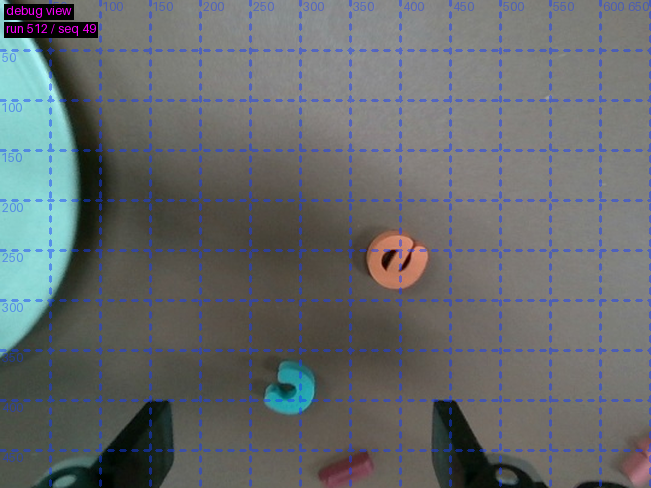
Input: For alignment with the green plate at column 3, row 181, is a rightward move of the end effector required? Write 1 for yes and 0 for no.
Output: 0
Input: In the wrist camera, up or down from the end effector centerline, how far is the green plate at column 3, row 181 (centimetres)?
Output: up by 8.2 cm
